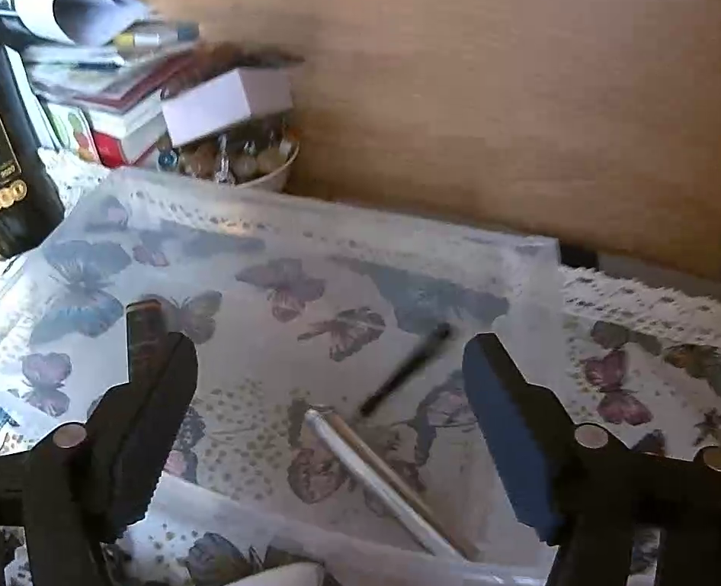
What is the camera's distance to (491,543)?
194mm

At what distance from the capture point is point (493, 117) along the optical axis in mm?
310

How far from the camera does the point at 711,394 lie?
238 millimetres

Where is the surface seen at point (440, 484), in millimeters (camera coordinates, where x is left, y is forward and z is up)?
(-40, 216, -94)

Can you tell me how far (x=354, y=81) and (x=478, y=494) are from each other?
0.935ft

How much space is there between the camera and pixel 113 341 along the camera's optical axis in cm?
25.7

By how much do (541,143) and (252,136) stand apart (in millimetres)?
211

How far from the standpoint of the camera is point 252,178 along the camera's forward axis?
31.6 centimetres

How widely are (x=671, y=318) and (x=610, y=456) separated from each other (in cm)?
26.3

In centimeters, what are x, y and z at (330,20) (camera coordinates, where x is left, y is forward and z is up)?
(1.9, 29.3, 19.1)

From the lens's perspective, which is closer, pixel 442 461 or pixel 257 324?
pixel 442 461

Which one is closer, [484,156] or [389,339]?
[389,339]

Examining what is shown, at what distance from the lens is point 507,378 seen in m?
0.097

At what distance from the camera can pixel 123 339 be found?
25.9 cm

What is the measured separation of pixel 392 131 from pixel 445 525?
0.894 feet

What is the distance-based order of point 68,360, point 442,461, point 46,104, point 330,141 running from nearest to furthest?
1. point 442,461
2. point 68,360
3. point 46,104
4. point 330,141

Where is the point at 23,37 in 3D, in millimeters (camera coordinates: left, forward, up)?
(247, 240, 178)

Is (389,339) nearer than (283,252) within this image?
Yes

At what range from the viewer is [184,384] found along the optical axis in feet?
0.341

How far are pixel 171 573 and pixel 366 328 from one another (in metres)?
0.174

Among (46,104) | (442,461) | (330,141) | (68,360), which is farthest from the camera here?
(330,141)

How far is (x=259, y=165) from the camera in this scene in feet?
1.032
